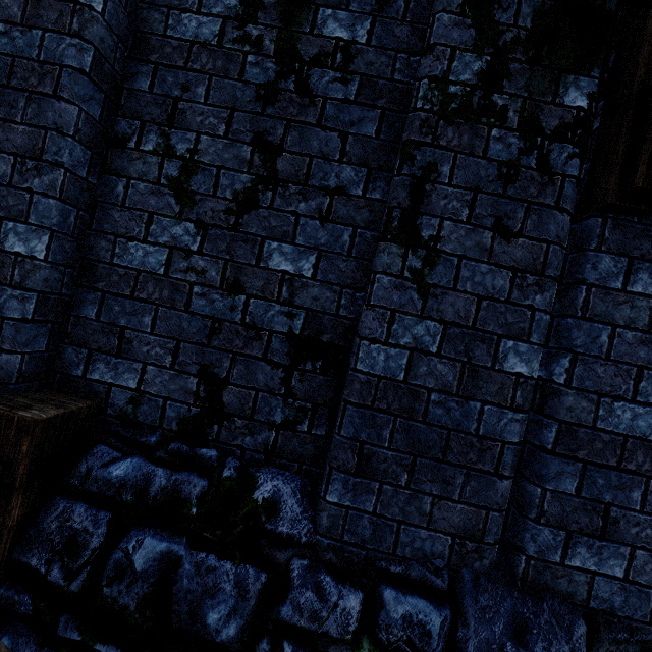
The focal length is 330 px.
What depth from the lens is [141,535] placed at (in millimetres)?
1688

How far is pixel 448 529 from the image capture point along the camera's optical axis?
1.76 metres

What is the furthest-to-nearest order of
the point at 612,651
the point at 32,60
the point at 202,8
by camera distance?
1. the point at 202,8
2. the point at 32,60
3. the point at 612,651

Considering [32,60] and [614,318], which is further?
[32,60]

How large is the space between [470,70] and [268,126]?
121cm

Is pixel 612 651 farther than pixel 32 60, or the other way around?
pixel 32 60

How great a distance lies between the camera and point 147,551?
165cm

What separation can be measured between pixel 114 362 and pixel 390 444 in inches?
71.9

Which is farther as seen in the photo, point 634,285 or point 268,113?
point 268,113

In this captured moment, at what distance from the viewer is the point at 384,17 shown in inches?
82.5

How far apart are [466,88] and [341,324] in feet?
4.86

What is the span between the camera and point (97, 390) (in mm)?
2146

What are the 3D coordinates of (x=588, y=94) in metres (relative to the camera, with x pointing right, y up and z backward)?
(1.41, 1.25, -1.75)

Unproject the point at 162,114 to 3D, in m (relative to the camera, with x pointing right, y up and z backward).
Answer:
(-1.08, 1.39, -2.15)

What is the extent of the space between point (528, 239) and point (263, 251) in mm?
1536

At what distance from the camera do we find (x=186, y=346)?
212 cm

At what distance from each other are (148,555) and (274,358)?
1196 millimetres

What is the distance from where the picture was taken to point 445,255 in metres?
1.77

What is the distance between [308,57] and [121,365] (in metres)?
2.34

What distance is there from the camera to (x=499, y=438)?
1750mm

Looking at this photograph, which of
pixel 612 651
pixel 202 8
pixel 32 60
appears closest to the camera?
pixel 612 651

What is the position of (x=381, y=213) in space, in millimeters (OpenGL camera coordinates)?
(354, 718, -2080)

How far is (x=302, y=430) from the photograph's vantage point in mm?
2086
